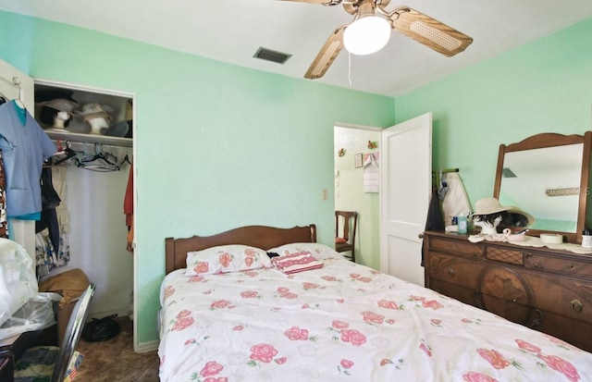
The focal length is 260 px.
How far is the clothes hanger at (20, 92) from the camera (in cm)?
162.6
